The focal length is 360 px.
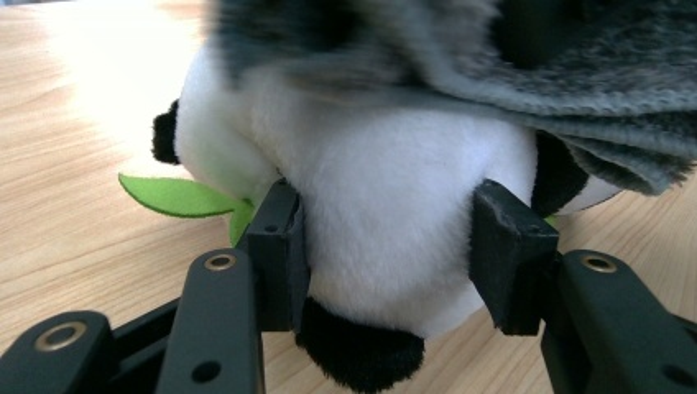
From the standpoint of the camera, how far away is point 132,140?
0.20m

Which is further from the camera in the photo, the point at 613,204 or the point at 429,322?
the point at 613,204

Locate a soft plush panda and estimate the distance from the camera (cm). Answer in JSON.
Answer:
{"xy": [387, 204], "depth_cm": 9.5}

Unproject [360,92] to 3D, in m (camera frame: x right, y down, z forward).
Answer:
(0.003, -0.027, 0.093)

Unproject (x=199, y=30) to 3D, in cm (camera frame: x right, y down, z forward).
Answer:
(-12.7, -14.3, 30.2)

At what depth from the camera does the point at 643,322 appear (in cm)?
5.2

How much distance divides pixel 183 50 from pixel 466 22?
0.26 meters

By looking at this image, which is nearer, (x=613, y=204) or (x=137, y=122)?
(x=137, y=122)

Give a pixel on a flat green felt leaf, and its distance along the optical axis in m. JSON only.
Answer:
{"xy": [176, 197], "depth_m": 0.128}

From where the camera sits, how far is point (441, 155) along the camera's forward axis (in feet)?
0.31

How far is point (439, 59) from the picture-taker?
86mm

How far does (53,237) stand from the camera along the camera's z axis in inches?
6.25

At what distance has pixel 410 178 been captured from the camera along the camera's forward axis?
0.09 metres

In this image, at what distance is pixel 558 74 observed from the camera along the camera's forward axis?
0.09 metres

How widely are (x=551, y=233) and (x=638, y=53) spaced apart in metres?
0.05

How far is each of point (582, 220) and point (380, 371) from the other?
0.20m

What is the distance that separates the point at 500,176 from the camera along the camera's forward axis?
106 mm

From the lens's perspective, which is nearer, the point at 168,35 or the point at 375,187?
the point at 375,187

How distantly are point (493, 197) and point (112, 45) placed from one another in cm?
30.3
